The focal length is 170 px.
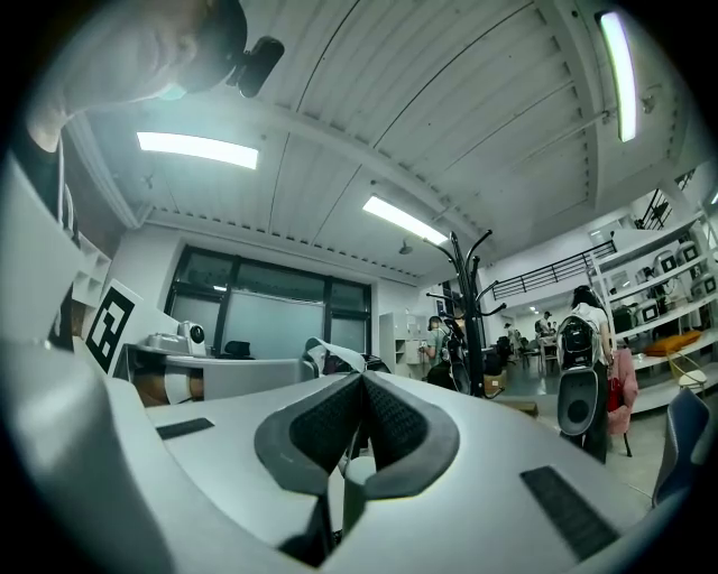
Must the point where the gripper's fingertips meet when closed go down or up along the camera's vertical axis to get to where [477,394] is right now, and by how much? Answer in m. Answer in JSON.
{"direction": "down", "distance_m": 0.336}

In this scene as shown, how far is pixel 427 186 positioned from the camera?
1635 millimetres

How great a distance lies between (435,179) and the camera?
1.560 meters

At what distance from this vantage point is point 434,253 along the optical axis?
119.52 inches

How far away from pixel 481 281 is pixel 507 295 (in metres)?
1.268

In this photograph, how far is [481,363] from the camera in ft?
1.704

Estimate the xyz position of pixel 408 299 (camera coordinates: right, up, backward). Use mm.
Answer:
(1103, -305, -3897)

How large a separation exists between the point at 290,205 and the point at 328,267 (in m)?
1.344

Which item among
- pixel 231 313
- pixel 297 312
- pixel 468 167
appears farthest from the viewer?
pixel 297 312

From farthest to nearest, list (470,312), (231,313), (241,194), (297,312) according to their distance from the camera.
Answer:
(297,312), (231,313), (241,194), (470,312)

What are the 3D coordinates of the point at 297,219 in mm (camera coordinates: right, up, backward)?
(-898, 950, -2187)

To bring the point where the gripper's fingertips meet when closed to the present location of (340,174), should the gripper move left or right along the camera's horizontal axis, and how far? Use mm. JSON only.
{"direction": "left", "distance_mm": 217}

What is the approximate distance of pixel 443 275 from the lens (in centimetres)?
354.9

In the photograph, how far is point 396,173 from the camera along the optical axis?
1.359 meters

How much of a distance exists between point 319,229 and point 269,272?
1250 millimetres

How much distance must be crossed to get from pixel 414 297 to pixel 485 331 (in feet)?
14.658

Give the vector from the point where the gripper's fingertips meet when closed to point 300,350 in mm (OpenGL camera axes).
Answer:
(-1052, -1030, -2586)

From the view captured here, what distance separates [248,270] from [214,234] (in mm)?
821

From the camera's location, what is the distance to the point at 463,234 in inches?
95.46

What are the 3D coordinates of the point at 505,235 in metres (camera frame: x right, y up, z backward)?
(2.430, 0.868, -2.301)

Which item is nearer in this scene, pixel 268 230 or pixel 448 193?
pixel 448 193

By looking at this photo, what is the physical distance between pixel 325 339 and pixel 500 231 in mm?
3500

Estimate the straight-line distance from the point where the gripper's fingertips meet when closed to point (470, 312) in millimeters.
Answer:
630

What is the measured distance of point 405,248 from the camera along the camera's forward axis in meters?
2.212

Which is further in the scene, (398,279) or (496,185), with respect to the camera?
(398,279)

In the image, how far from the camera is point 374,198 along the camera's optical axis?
143.9 cm

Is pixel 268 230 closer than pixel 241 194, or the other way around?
pixel 241 194
